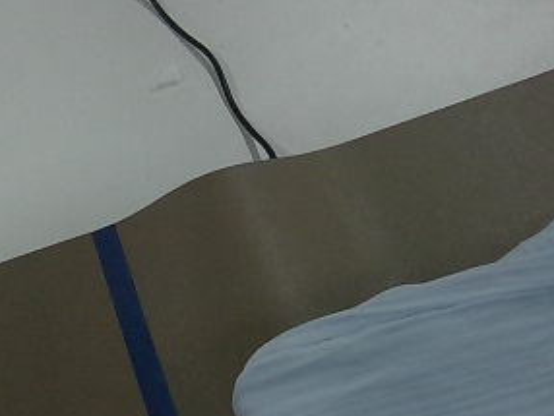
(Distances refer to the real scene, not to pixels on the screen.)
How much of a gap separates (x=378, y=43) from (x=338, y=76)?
34 millimetres

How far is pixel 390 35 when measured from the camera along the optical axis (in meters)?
0.543

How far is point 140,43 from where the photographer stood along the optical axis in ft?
1.813

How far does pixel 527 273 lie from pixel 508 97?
0.307ft

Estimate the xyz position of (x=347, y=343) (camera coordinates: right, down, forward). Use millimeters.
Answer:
(22, 43, 291)

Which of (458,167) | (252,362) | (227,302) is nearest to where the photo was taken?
(252,362)

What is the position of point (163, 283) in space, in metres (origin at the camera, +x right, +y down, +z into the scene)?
(-0.043, 0.029, 0.341)

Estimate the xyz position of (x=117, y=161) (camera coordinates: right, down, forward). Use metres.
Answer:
(-0.090, -0.026, 0.505)

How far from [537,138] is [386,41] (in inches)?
7.53

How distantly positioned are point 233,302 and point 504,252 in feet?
0.333

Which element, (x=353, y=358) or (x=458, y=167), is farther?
(x=458, y=167)

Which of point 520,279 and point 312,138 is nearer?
point 520,279

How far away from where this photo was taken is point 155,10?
0.567 meters

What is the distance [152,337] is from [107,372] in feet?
0.068

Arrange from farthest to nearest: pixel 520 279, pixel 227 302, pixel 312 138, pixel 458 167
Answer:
pixel 312 138 → pixel 458 167 → pixel 227 302 → pixel 520 279

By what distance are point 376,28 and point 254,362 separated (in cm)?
31.1

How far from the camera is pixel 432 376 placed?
0.958ft

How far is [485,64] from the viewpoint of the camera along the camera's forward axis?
0.527 meters

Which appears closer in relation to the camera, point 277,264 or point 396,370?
point 396,370

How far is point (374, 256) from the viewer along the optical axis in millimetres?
344

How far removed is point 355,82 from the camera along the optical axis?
0.526m

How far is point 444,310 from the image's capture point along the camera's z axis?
0.984ft

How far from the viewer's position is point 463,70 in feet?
1.722
